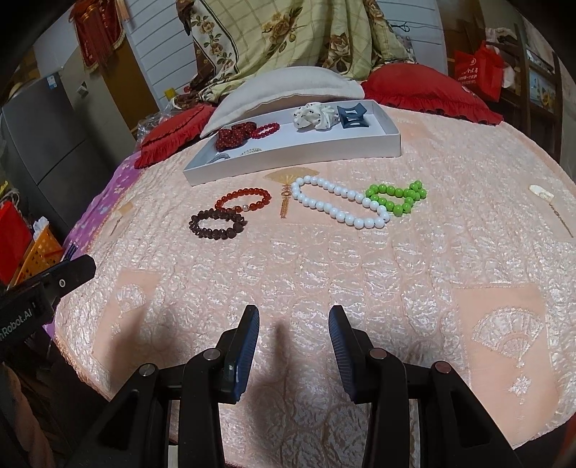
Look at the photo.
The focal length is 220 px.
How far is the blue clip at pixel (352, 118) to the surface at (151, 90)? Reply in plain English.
My estimate is 1402 mm.

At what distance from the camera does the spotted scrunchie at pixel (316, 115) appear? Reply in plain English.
About 319 mm from the camera.

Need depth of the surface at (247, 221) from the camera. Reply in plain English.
237 mm from the camera.

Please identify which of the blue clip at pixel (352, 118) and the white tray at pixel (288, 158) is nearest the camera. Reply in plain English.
The closer one is the white tray.

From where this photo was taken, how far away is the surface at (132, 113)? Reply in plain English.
Depth: 1001 mm.

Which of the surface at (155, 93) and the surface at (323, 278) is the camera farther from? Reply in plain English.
The surface at (155, 93).

